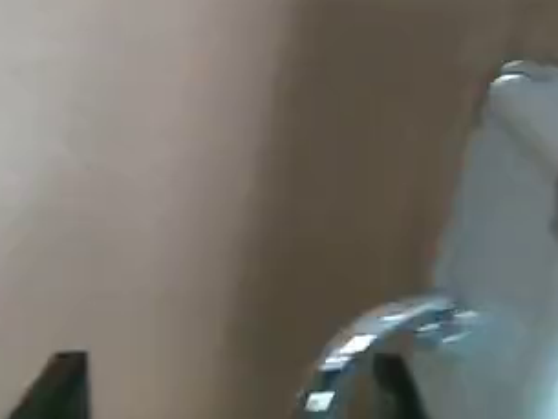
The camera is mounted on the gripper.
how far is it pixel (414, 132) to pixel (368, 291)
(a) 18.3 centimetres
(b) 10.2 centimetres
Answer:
b
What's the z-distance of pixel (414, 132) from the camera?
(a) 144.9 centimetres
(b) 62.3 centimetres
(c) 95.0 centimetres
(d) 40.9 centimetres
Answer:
d
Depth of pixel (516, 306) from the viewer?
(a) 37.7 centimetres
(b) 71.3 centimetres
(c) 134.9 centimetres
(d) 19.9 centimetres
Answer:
d
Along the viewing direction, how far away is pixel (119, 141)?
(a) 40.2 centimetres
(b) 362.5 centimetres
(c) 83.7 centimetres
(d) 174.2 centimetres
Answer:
a
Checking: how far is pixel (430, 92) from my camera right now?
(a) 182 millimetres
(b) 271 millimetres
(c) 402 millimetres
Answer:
c
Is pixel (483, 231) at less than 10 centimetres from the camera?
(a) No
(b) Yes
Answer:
a
